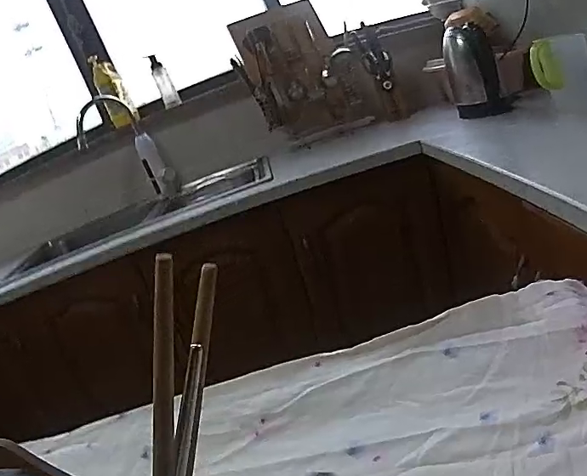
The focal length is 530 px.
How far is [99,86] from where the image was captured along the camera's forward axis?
158.5cm

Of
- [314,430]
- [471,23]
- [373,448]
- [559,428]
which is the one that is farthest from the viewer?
[471,23]

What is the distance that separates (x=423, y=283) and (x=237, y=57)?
0.825 meters

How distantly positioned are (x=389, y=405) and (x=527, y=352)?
0.130 m

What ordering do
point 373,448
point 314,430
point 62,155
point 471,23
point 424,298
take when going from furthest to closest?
point 62,155
point 424,298
point 471,23
point 314,430
point 373,448

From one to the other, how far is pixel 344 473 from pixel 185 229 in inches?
34.45

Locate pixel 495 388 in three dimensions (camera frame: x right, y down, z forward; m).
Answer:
(0.166, 0.109, 0.386)

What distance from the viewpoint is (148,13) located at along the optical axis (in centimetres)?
170.6

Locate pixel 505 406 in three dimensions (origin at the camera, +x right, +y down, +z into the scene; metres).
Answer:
(0.168, 0.117, 0.364)

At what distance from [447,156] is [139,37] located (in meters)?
1.227

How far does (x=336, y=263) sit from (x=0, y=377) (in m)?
0.931

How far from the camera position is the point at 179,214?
47.54 inches

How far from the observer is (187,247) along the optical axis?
3.873 ft

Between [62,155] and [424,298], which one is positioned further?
[62,155]

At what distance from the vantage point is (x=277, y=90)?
1.467 metres

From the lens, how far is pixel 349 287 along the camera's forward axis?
124.3 centimetres

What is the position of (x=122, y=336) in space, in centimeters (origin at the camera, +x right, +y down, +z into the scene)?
(-41.5, 23.7, 121.4)

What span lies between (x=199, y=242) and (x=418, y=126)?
0.631m

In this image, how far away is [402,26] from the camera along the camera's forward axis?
1.645 m

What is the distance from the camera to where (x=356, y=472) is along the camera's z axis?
0.351 metres

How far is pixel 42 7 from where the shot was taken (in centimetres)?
165.9

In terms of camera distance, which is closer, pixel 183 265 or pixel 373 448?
pixel 373 448
